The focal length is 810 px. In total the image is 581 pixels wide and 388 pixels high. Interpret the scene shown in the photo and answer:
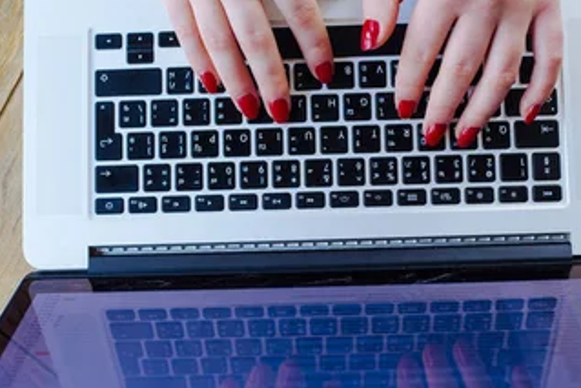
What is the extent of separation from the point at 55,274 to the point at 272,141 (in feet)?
0.54

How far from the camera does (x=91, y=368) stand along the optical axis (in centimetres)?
45

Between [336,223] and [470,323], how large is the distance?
12 cm

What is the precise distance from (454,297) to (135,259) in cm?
21

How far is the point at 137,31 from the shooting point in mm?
548

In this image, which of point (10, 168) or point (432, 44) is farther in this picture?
point (10, 168)

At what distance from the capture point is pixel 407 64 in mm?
504

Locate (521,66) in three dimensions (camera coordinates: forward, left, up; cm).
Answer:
(53, -15, 8)

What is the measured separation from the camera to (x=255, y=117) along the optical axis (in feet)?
1.73

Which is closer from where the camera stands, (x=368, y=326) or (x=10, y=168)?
(x=368, y=326)

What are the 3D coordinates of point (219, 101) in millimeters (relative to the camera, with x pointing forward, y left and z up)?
(534, 47, 61)

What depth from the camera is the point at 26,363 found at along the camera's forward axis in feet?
1.46

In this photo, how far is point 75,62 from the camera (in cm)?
55

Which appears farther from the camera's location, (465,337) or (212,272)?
(212,272)

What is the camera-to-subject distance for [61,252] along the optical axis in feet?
1.80

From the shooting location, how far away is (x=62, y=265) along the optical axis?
0.55m

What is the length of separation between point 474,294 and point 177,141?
0.21 m

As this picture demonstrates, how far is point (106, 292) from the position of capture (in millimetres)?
502

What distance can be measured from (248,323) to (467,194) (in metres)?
0.17

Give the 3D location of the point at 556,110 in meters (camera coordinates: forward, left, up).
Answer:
(0.53, -0.18, 0.06)
